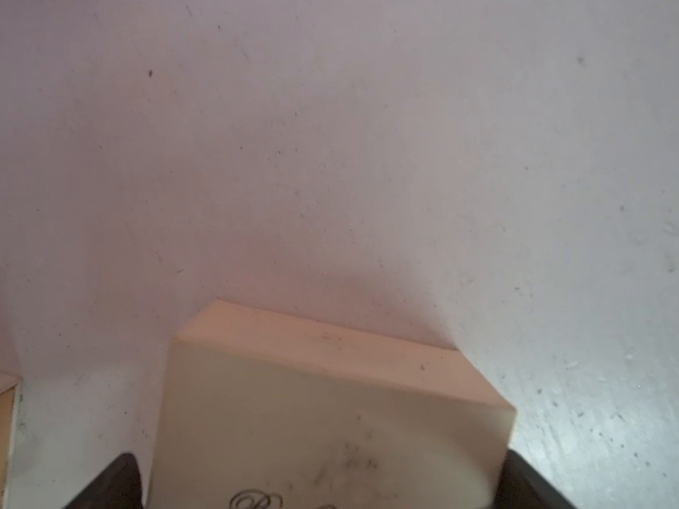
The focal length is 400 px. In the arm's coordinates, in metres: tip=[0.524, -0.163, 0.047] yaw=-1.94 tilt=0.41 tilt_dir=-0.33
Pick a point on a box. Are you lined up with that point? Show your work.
Box: pixel (333, 436)
Spot straight below the gripper: (310, 479)
Error right in the picture ≈ 0.004 m
Error up in the picture ≈ 0.014 m
Picture right, in the arm's axes = (cos(yaw), sin(yaw)) = (cos(-1.94), sin(-1.94)) = (-0.361, -0.933)
Picture up, in the arm's axes = (-sin(yaw), cos(yaw)) = (0.933, -0.361)
Move = error right · picture right + error up · picture up = 0.004 · (-0.361, -0.933) + 0.014 · (0.933, -0.361) = (0.012, -0.009) m
Goal = tip + move = (0.524, -0.163) + (0.012, -0.009) = (0.536, -0.172) m
Length of the move = √(0.012² + (-0.009)²) = 0.015 m
Lined up (within 0.02 m)? 0.015 < 0.02, so yes
